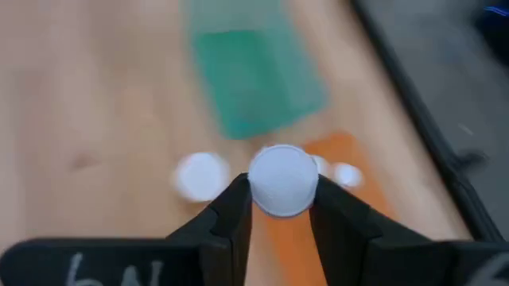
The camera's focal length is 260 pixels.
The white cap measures 24 millimetres across.
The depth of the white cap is 89 millimetres.
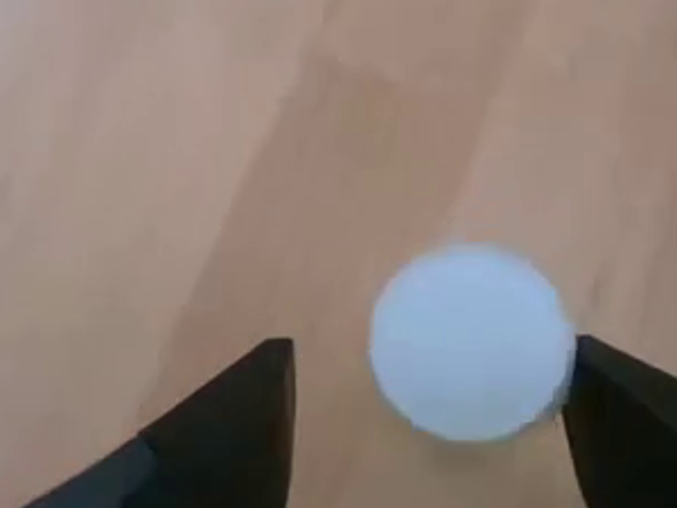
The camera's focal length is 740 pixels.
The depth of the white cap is 90 millimetres.
